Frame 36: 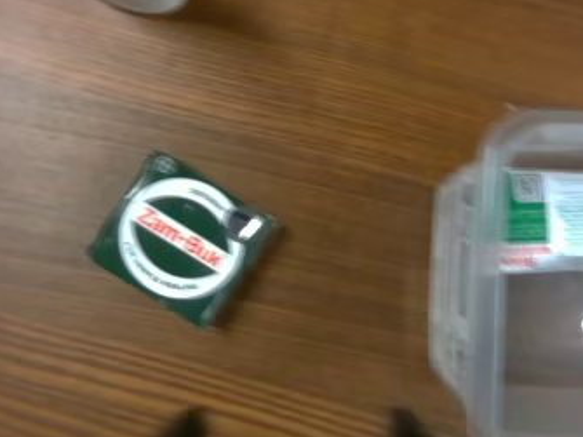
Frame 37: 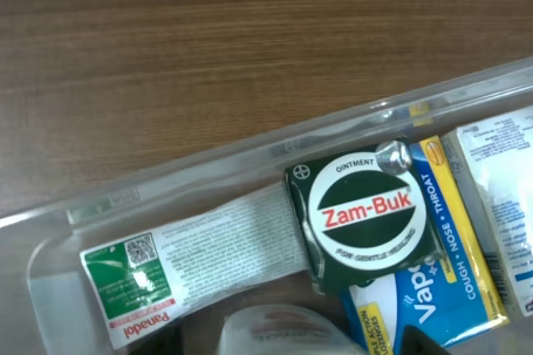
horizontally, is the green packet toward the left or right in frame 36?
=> Left
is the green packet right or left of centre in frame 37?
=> Right
